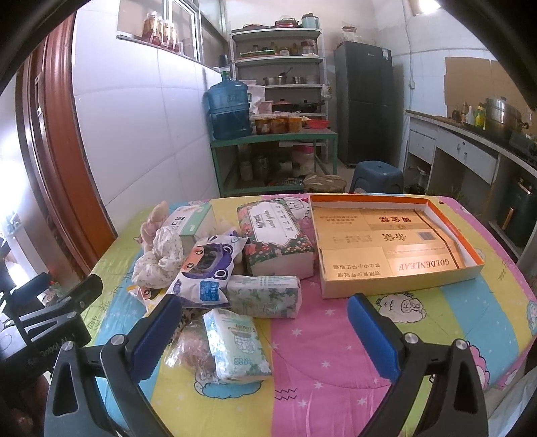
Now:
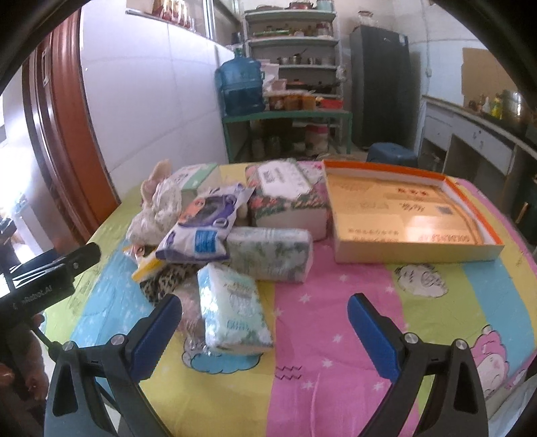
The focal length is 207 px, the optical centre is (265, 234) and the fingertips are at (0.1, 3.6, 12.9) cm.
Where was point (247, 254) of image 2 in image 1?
[245, 300]
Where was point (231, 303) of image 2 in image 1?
[235, 343]
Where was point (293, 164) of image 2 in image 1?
[282, 205]
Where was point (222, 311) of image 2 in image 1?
[229, 351]
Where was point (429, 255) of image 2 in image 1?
[409, 284]
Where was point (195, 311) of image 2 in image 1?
[205, 349]
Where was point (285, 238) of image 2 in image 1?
[277, 285]
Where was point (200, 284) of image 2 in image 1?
[206, 326]
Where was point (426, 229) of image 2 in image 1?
[407, 258]
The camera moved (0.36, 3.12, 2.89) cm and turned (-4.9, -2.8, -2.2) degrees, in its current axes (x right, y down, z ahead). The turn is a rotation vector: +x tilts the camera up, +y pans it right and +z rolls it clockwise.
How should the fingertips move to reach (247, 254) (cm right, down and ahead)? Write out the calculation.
In image 1: (245, 300)
Lens distortion: too large to triangulate
Depth by eye ≈ 18.8 cm
Right of the camera = (x - centre x) × depth / focal length = (247 - 265) × 18.8 / 207 = -1.6 cm
Down from the camera = (y - centre y) × depth / focal length = (254 - 234) × 18.8 / 207 = 1.8 cm
Offset = (right, down, depth) - fingertips = (-1.6, 1.8, 18.8) - (0.1, 3.6, 12.9) = (-1.7, -1.8, 5.9) cm
Is that point where the fingertips would close? no
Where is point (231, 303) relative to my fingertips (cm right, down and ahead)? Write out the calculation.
In image 1: (235, 343)
Lens distortion: too large to triangulate
Depth by eye ≈ 14.6 cm
Right of the camera ≈ -2.6 cm
Down from the camera ≈ 5.1 cm
Offset = (right, down, depth) - fingertips = (-2.6, 5.1, 14.6) - (0.1, 3.6, 12.9) = (-2.7, 1.5, 1.7) cm
Is that point where the fingertips would close? no
